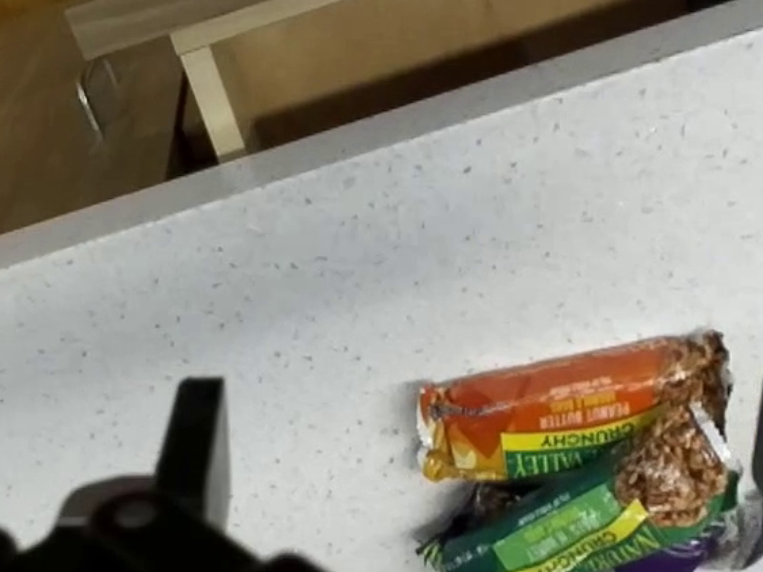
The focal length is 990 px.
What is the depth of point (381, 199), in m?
0.361
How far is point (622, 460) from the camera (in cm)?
37.3
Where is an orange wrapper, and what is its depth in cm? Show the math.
Position in the image: (518, 423)
Endpoints: (425, 442), (728, 380)
Size in the image = √((728 - 425)² + (442 - 380)²) = 309 px
Real size ≈ 11.9 cm
Distance from the camera = focal length · real size / size in the image = 990 · 11.9 / 309 = 38.1 cm
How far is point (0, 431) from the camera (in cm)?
39.8
